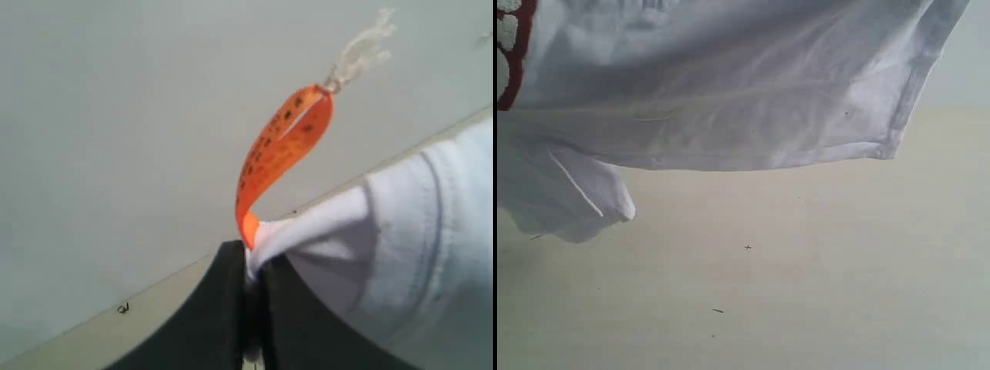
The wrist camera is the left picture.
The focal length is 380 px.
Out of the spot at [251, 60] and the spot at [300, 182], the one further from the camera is the spot at [300, 182].
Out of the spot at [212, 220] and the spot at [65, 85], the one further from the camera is the spot at [212, 220].
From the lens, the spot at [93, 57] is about 461 millimeters away.
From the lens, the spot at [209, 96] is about 514 millimeters away.
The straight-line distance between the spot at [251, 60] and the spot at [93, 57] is 192 millimeters.
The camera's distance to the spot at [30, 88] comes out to 481 millimeters.
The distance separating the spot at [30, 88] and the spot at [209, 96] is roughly 222 millimeters.
